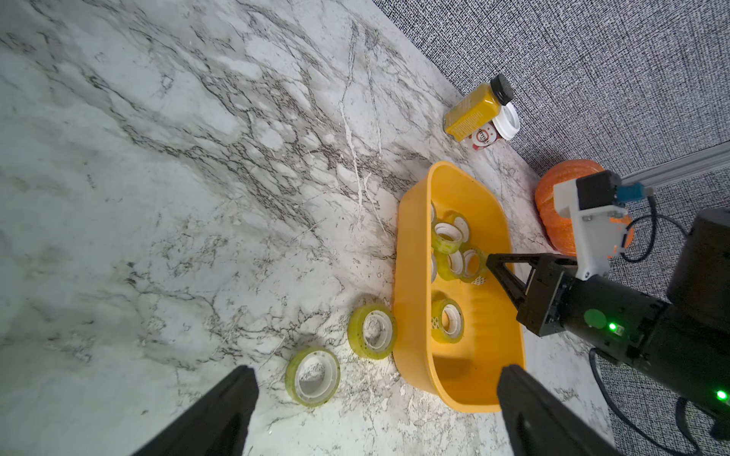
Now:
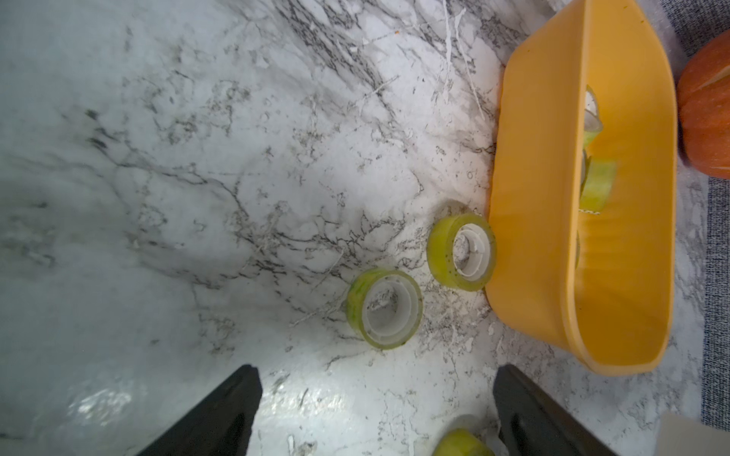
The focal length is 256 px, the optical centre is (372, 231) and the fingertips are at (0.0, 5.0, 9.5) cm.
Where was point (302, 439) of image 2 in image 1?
out of view
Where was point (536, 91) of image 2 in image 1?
[412, 223]
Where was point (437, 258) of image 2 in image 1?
[354, 336]
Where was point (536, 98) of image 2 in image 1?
[412, 228]
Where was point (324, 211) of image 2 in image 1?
[272, 310]
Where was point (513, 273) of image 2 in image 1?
[404, 343]
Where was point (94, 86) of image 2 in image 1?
[134, 248]
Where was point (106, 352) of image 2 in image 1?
[111, 421]
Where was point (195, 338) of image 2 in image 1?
[174, 407]
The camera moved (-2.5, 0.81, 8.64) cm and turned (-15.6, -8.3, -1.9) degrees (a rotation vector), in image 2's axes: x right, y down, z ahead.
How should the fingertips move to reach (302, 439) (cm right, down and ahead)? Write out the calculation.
Match in image 1: out of view, so can't triangulate
Estimated depth ≈ 12.7 cm
Right of the camera ≈ -3.5 cm
Down from the camera ≈ 9.7 cm
From the fingertips = (right, down, depth) − fingertips = (-3.5, 9.7, 12.7) − (0.0, 5.0, 9.5) = (-3.5, 4.7, 3.2) cm
Between the fingers? no
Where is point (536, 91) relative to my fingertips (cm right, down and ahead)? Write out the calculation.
Match in image 1: (412, 223)
Lens distortion: small
Without the rotation = (412, 223) rotated by (15.6, 8.3, 1.9) degrees = (456, 151)
Parallax in x = 456 − 536 = -80 px
Pixels from centre = 456 − 372 = 84 px
Depth = (focal length × move right − pixels from centre × move ahead) ÷ parallax = (256 × (-2.5) − 84 × 8.64) ÷ (-80) = (-640 − 725.76) ÷ (-80) = -1365.76 ÷ (-80) = 17.1 cm
Right of the camera ≈ 11.0 cm
Down from the camera ≈ -8.8 cm
From the fingertips = (right, down, depth) − fingertips = (11.0, -8.8, 17.1) − (0.0, 5.0, 9.5) = (11.0, -13.8, 7.6) cm
Between the fingers? no
